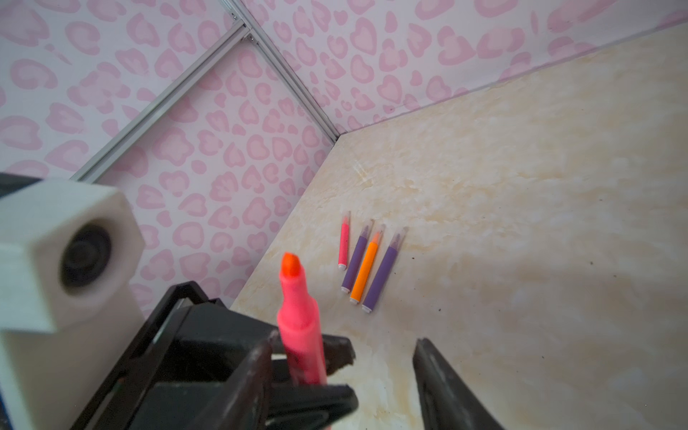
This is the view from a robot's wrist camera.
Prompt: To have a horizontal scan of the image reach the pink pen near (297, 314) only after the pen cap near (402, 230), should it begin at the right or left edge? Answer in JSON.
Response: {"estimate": "right"}

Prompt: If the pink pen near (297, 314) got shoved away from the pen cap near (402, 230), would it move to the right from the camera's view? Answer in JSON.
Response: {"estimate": "no"}

